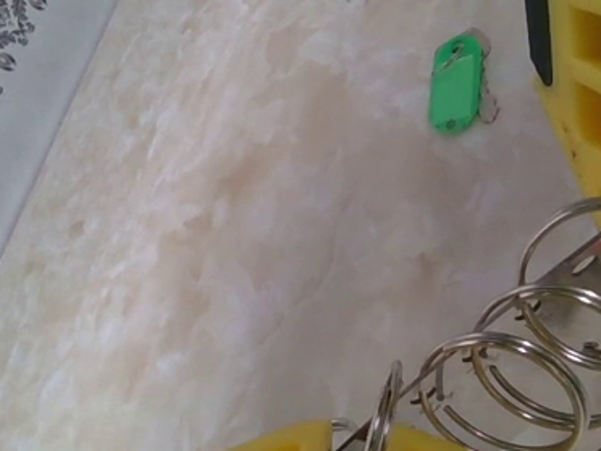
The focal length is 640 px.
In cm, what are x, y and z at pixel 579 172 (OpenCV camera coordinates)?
(4.4, -0.8, 9.7)

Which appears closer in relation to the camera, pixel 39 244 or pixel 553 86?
pixel 553 86

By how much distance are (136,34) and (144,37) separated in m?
0.02

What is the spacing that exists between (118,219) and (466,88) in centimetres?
22.9

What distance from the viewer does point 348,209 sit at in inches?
11.14

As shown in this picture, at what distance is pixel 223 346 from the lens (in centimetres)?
29.4

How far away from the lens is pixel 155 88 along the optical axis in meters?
0.44

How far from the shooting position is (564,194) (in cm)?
22.1

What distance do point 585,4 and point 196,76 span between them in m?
0.35

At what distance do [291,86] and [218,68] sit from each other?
2.88 inches

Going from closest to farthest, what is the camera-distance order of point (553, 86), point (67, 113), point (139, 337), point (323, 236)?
1. point (553, 86)
2. point (323, 236)
3. point (139, 337)
4. point (67, 113)

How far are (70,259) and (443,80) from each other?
262mm

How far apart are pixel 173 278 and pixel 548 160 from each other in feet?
0.65

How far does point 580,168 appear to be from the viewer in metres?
0.10

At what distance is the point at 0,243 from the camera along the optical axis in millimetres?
485

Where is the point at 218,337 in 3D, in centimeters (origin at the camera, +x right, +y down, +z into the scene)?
(-3.7, 5.2, 29.9)

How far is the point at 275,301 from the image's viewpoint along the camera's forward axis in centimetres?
28.7

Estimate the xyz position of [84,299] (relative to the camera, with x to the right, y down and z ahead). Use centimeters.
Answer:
(-12.5, 4.3, 38.0)

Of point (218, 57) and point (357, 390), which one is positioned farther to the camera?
point (218, 57)

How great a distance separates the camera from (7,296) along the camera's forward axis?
43.7 cm

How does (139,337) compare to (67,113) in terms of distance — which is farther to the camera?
(67,113)

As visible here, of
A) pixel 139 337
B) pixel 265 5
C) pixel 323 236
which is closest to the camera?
pixel 323 236

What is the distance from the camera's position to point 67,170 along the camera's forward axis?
46.3 centimetres
